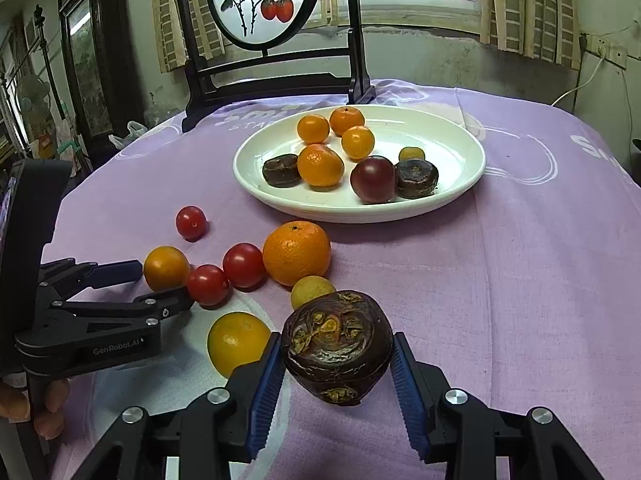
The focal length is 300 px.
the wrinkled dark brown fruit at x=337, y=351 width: 4.2cm
